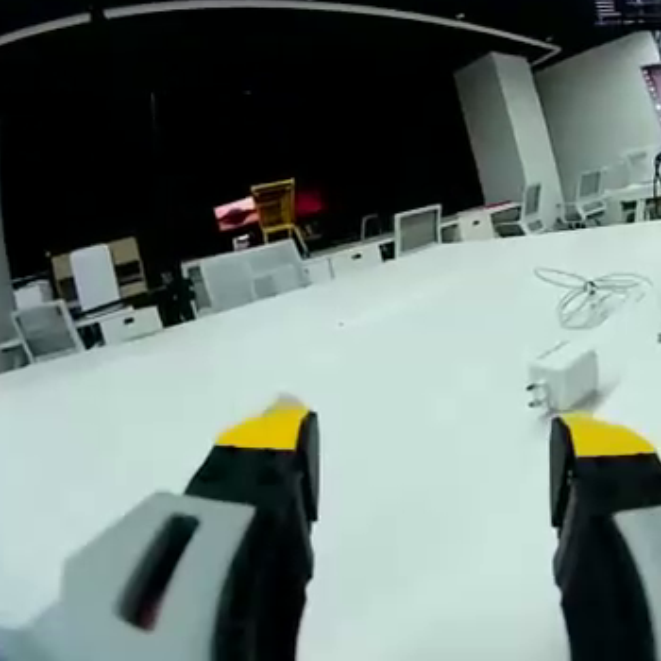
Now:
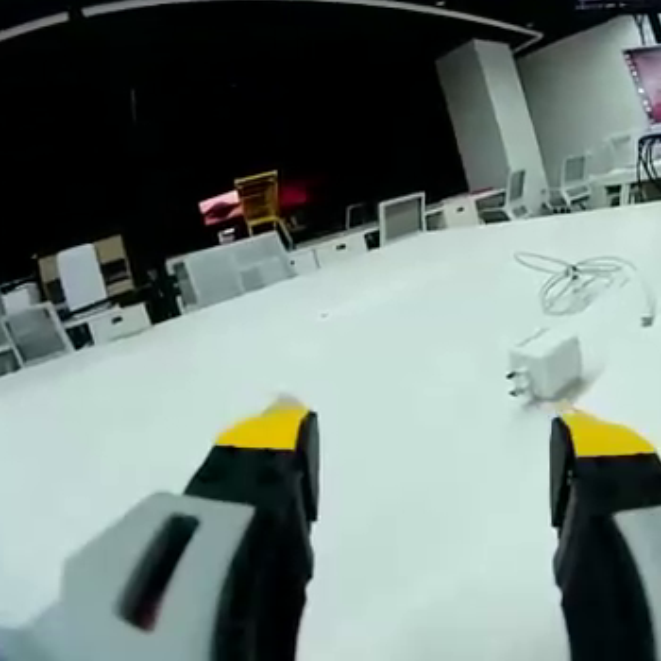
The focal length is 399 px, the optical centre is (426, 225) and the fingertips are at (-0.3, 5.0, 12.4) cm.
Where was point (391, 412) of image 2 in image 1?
[405, 420]
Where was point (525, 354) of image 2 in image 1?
[545, 366]
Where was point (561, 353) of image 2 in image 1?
[579, 366]
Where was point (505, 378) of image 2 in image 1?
[524, 390]
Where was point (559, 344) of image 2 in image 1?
[578, 357]
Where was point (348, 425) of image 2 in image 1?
[361, 432]
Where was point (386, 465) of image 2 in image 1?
[398, 471]
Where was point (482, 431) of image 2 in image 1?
[491, 440]
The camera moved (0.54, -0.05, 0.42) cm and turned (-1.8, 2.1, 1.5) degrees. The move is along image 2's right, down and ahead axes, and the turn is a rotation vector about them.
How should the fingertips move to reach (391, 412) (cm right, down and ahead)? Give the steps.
Same point in image 1: (405, 420)
Lens distortion: too large to triangulate
Depth by eye ≈ 27.9 cm
Right of the camera ≈ -2.6 cm
Down from the camera ≈ 14.2 cm
From the fingertips = (right, down, depth) − fingertips = (-2.6, 14.2, 27.9) − (-0.3, 5.0, 12.4) = (-2.3, 9.2, 15.5) cm
Would the fingertips close on that exact spot? no
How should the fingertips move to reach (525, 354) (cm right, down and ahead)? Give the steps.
Same point in image 1: (545, 366)
Lens distortion: too large to triangulate
Depth by eye ≈ 24.3 cm
Right of the camera ≈ 6.4 cm
Down from the camera ≈ 8.3 cm
From the fingertips = (right, down, depth) − fingertips = (6.4, 8.3, 24.3) − (-0.3, 5.0, 12.4) = (6.7, 3.3, 11.9) cm
Would the fingertips close on that exact spot? no
